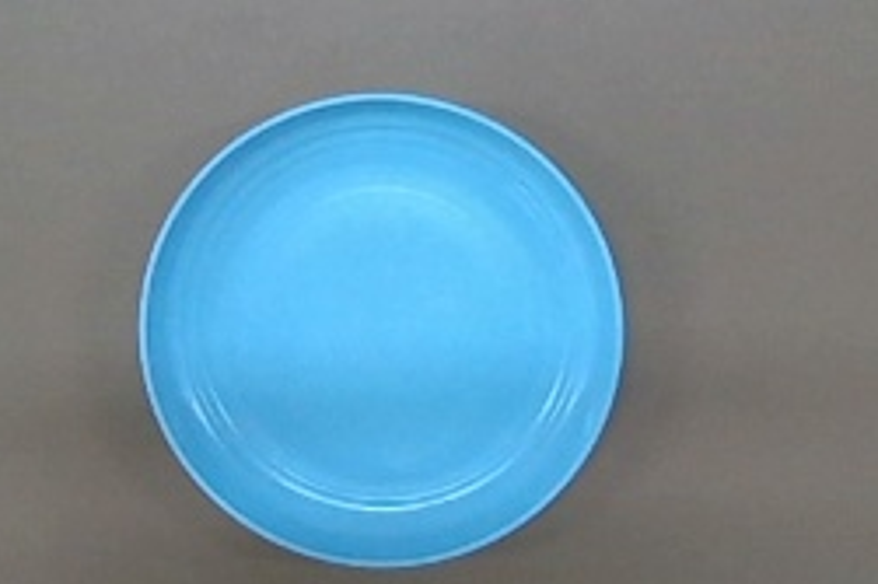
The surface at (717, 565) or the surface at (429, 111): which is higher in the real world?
The surface at (429, 111).
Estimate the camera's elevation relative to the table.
57.2 centimetres.
